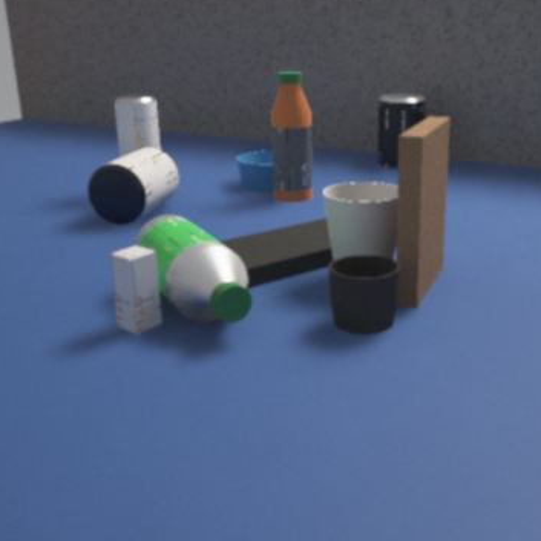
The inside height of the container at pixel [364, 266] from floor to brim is 4.6cm.
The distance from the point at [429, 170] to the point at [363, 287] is 12.6cm.
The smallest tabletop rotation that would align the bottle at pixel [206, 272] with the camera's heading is 25°.
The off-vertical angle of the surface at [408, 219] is 0°.
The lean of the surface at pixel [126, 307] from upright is 0°.
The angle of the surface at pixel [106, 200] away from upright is 0°.
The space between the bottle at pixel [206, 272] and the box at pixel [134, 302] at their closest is 0.5cm.
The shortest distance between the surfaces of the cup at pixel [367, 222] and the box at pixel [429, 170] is 1.1cm.
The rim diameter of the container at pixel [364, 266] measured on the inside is 5.3cm.
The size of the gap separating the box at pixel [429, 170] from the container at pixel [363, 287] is 1.4cm.
